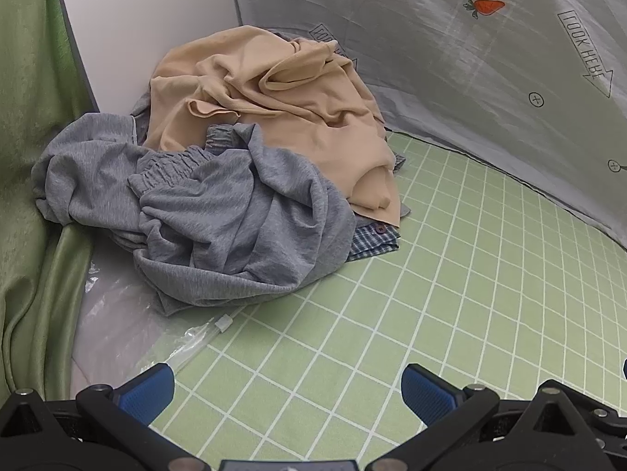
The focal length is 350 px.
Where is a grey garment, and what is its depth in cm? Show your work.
Position in the image: (256, 225)
Edge pixels: (136, 266), (321, 174)
Span in the image = √((321 - 136)² + (266 - 174)²) = 207 px
Actual span ≈ 19.8 cm
Depth = focal length · actual span / span in the image = 350 · 19.8 / 207 = 33.5 cm
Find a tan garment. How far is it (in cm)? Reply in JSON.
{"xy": [307, 97], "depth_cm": 40.8}
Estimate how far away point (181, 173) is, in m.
0.36
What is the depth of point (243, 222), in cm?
32.9
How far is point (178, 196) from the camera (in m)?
0.34
